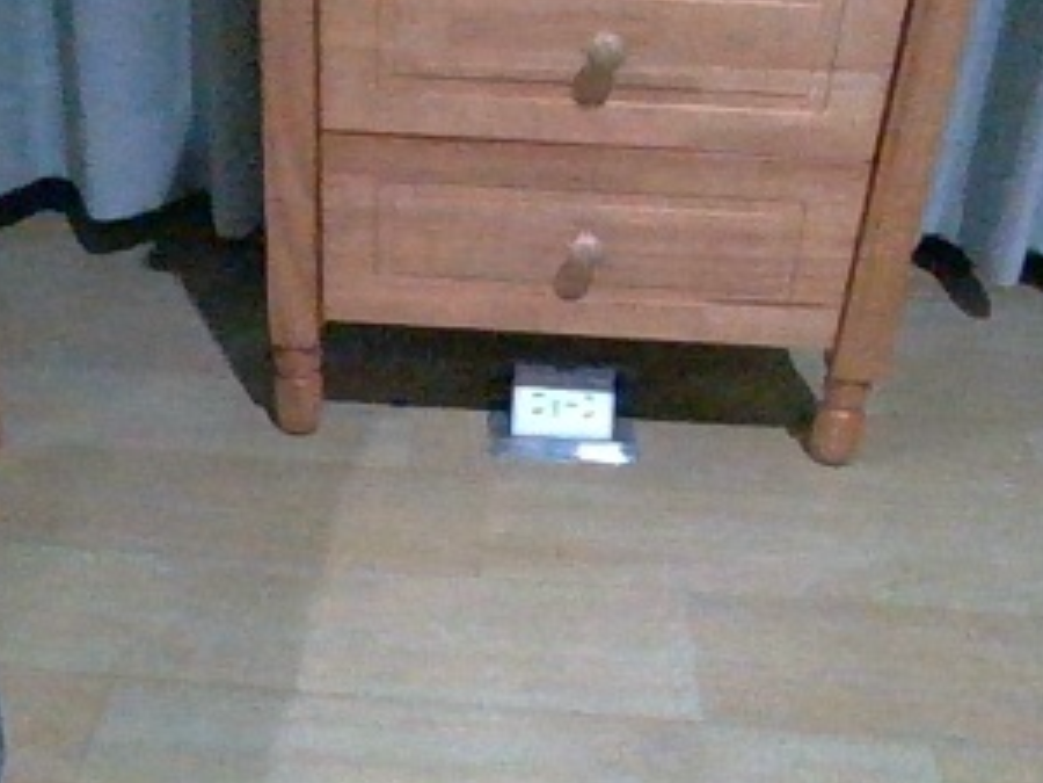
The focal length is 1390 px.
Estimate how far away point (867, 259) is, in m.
0.946
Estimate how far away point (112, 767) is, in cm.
78.7
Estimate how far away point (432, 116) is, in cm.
92.1
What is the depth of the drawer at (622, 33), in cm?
88.4
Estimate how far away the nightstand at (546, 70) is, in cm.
89.6
